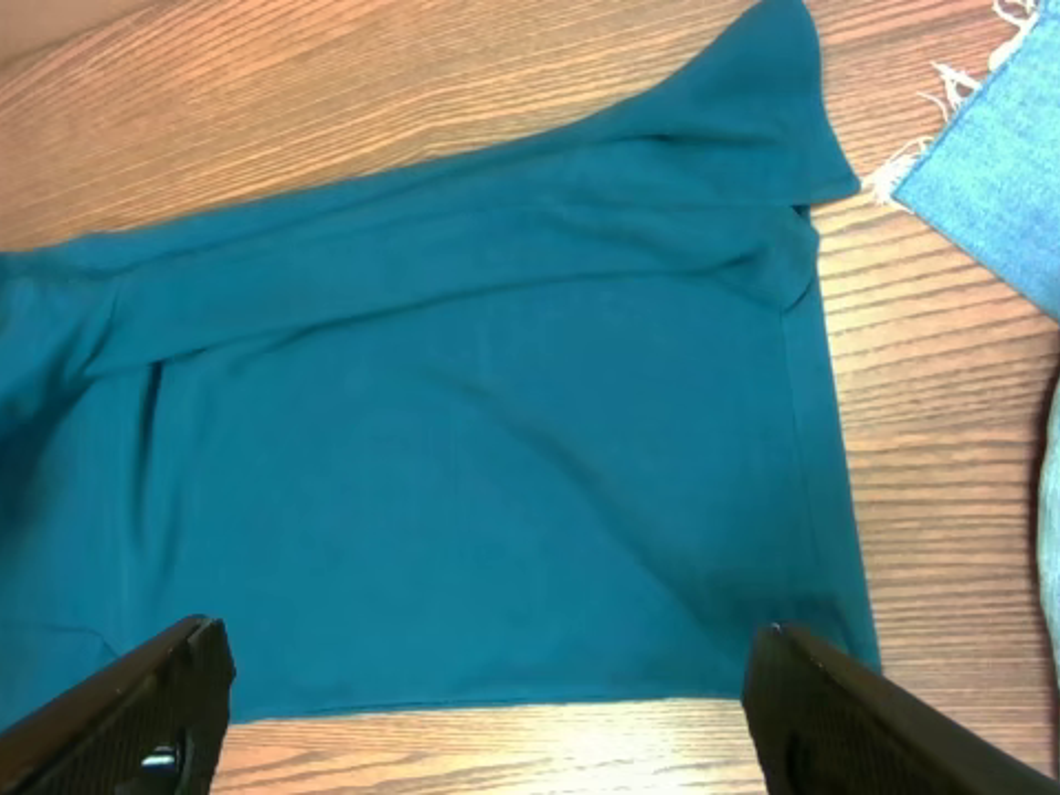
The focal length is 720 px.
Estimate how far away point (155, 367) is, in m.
0.516
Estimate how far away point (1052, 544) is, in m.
0.318
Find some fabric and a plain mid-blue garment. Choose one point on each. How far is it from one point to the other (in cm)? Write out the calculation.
Fabric: at (1054, 179), depth ≈ 33.6 cm
Plain mid-blue garment: at (400, 416), depth ≈ 45.1 cm
Offset in the image plane ≈ 34.3 cm
Depth offset = 45.1 − 33.6 = 11.5 cm
Straight-line distance = √(offset in the image plane² + depth offset²) = √(34.3² + 11.5²) = 36.2 cm
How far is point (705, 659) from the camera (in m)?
0.386
